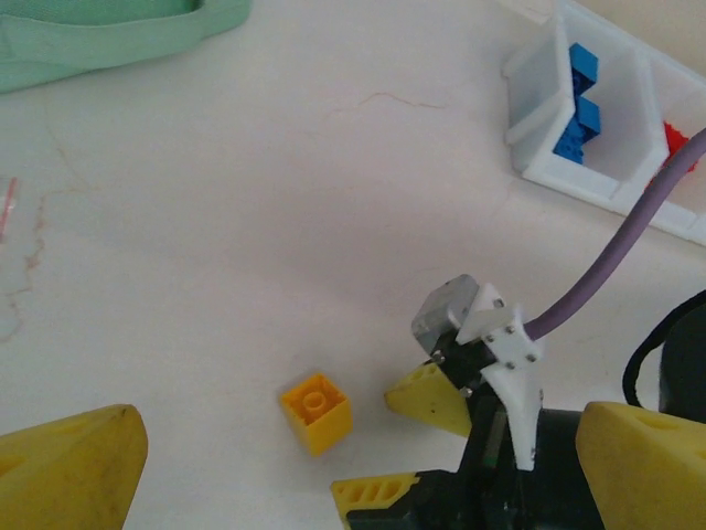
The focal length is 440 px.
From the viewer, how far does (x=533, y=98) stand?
0.42 metres

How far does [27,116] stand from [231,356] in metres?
0.19

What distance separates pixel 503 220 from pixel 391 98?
0.15m

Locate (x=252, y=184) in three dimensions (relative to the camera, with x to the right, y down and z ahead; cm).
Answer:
(-7.3, -5.7, 31.3)

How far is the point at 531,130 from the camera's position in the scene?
1.350 ft

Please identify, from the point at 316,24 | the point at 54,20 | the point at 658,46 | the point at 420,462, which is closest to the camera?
the point at 54,20

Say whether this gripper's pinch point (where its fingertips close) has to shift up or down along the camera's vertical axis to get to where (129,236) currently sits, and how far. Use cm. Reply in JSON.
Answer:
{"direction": "up", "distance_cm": 5.2}

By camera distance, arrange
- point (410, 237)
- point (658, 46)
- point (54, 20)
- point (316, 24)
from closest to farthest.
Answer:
point (54, 20) → point (410, 237) → point (316, 24) → point (658, 46)

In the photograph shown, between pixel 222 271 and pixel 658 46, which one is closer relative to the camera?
pixel 222 271

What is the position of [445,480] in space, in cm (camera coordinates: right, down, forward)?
(4.0, 9.4, 18.7)

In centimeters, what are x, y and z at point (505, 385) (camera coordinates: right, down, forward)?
(6.3, 5.0, 17.9)

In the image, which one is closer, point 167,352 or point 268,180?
point 167,352

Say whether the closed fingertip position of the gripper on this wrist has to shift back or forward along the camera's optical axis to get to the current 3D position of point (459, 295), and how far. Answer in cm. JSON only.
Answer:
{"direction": "forward", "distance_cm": 9.8}

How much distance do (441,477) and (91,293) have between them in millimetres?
216

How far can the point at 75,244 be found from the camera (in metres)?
0.26

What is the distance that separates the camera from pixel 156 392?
249 millimetres

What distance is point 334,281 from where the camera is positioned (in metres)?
0.32

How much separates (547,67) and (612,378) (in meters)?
0.30

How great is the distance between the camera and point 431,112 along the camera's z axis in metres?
0.41

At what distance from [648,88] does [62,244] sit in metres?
0.53

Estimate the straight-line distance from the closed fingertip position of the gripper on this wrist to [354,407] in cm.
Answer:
21.0

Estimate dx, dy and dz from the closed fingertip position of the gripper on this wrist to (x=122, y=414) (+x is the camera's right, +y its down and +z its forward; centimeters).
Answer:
(-4.9, -0.4, -0.5)

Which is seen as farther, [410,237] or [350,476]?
[410,237]

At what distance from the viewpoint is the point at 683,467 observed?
0.207ft

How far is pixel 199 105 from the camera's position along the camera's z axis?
12.40 inches

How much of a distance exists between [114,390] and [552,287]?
363mm

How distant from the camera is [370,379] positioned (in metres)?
0.30
